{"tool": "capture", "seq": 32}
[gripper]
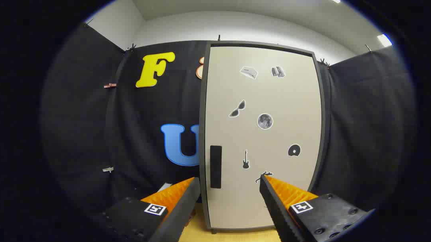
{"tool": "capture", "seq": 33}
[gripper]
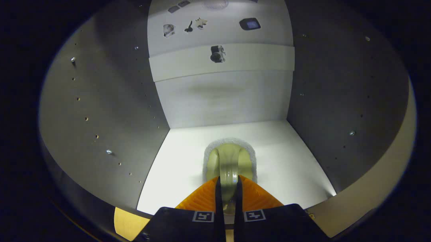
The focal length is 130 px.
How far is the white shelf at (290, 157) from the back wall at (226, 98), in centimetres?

21.0

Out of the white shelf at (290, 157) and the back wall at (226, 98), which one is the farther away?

back wall

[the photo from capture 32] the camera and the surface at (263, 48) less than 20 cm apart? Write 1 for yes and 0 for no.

0

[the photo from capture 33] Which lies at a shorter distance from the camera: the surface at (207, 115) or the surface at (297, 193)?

surface at (297, 193)

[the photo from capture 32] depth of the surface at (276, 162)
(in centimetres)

30.4

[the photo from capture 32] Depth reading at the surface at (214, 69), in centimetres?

33.6

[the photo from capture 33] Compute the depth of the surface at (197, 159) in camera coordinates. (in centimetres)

25.6

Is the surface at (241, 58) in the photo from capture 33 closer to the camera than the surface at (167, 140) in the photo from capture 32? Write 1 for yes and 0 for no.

1

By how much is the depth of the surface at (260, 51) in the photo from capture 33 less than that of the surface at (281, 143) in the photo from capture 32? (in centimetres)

6.8

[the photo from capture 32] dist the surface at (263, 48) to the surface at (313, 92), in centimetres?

22.0

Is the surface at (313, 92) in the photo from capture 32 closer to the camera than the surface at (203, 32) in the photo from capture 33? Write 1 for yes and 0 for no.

0

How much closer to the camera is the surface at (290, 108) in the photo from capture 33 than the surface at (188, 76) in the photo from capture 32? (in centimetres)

54.3

